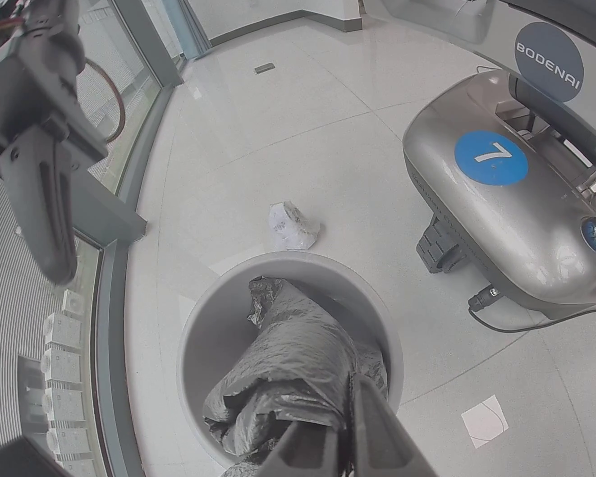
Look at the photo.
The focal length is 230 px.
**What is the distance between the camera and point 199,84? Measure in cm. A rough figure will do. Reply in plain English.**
In this image, the depth of point 199,84 is roughly 138 cm.

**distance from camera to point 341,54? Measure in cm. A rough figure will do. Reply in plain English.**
In camera coordinates, point 341,54 has a depth of 111 cm.

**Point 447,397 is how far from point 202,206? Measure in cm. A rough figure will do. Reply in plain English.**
As the crow flies, point 202,206 to point 447,397 is 76 cm.

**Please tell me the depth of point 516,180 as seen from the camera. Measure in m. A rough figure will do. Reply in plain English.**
Relative to the camera, point 516,180 sits at a depth of 0.20 m.

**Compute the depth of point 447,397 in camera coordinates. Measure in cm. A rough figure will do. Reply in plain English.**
The range from the camera to point 447,397 is 29 cm.

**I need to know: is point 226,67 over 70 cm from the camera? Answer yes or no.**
yes

